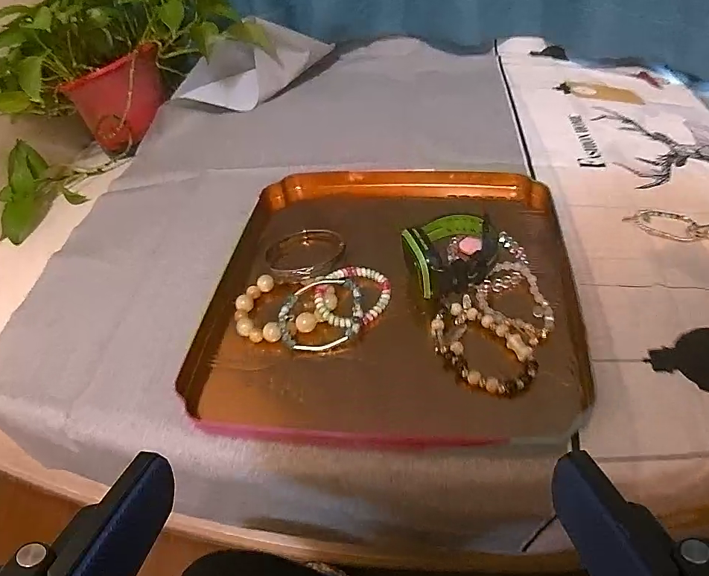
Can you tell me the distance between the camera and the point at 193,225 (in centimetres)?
41.7

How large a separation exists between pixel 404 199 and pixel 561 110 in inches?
10.61

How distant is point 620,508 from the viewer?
7.3 centimetres

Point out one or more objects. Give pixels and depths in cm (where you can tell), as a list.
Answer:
- white printed runner (663,323): 25.8 cm
- green-and-black band (444,252)
- silver bangle (307,250)

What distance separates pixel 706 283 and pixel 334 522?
0.324m

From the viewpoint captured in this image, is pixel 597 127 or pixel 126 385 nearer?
pixel 126 385

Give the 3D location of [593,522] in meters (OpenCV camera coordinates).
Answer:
(0.050, 0.048, 0.077)

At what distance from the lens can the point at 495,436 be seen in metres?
0.228

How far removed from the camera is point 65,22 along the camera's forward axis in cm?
40.6

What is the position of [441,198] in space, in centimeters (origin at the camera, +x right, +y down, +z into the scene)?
(7.4, -7.8, 38.5)

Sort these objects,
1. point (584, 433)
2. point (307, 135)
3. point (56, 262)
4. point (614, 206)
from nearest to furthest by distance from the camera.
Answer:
point (584, 433) → point (614, 206) → point (56, 262) → point (307, 135)

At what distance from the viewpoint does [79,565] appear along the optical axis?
5.9 centimetres

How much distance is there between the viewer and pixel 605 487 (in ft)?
0.264

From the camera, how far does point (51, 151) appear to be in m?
0.584

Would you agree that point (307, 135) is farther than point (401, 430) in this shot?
Yes

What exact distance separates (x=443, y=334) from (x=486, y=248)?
6.4 centimetres

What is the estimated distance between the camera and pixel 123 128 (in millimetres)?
549

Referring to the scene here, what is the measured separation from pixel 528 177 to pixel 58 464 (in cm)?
50.6
